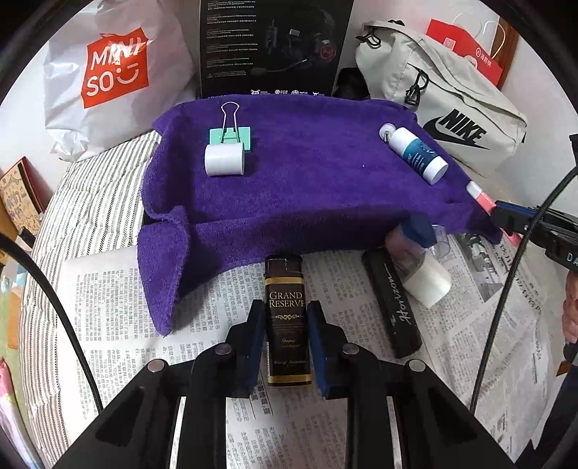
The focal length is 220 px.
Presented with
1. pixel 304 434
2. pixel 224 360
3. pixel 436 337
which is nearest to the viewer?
pixel 224 360

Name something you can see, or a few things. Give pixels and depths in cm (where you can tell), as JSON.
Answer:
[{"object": "small spray bottle", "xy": [404, 245], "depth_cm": 13.9}, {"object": "teal binder clip", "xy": [230, 134], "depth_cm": 19.2}, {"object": "striped bed", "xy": [86, 202]}, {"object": "white cap", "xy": [224, 160], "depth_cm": 16.2}]

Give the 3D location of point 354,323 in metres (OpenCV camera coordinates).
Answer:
(0.044, 0.046, 0.132)

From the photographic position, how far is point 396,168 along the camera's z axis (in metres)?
0.22

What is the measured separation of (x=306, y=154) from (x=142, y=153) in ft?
0.63

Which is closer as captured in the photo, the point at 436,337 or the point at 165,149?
the point at 436,337

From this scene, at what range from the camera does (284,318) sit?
0.379 feet

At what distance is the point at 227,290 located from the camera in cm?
13.5

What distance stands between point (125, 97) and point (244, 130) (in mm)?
154

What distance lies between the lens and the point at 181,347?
113 mm

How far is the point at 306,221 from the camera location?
0.411 ft

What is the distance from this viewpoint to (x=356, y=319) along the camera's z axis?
13.3 centimetres

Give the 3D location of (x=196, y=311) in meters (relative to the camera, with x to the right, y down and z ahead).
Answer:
(-0.055, 0.037, 0.125)

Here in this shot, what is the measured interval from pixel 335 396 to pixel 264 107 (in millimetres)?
284

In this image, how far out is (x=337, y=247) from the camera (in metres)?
0.15

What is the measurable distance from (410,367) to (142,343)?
5.61 inches

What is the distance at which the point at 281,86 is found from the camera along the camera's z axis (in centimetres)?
26.9
